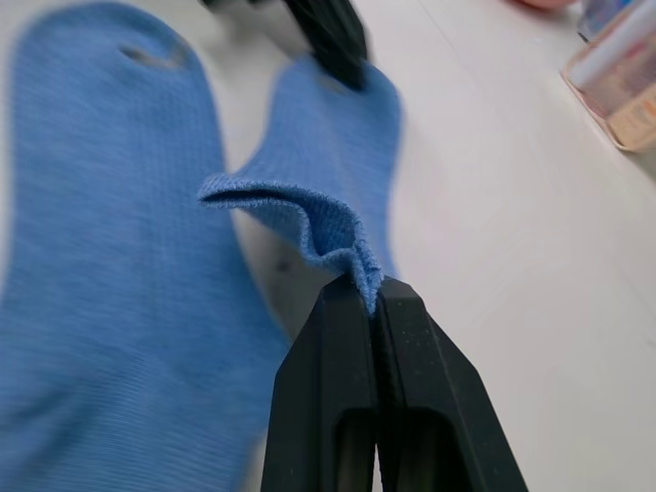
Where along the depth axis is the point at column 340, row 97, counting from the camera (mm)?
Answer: 231
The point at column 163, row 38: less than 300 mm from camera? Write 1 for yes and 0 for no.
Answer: 1
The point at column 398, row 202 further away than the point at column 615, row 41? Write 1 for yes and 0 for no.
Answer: 0
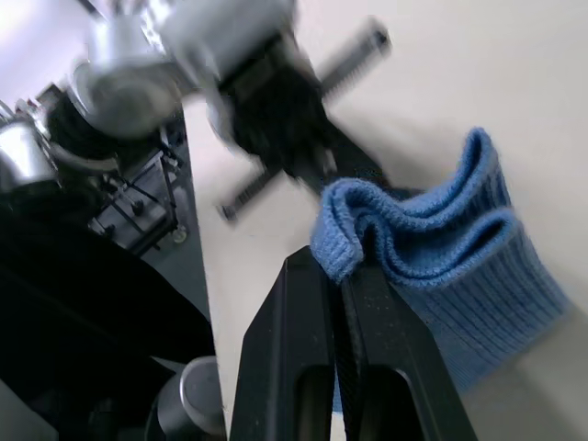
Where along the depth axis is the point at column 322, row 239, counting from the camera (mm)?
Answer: 79
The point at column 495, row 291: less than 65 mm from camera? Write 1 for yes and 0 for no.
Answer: 0
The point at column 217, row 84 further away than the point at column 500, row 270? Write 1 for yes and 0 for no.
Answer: 1
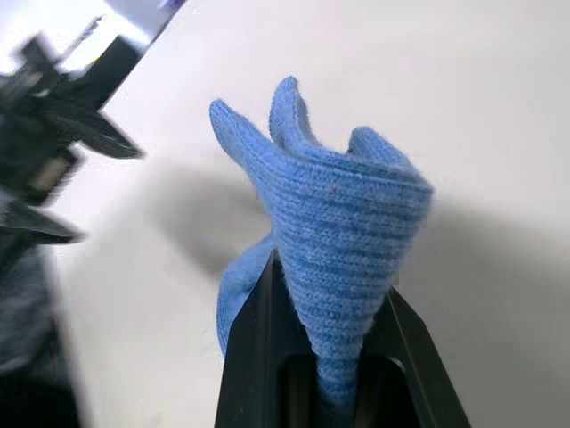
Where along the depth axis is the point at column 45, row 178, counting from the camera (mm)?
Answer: 191
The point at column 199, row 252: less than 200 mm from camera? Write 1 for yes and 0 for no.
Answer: 0
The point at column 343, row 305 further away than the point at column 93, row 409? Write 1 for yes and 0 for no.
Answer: 0
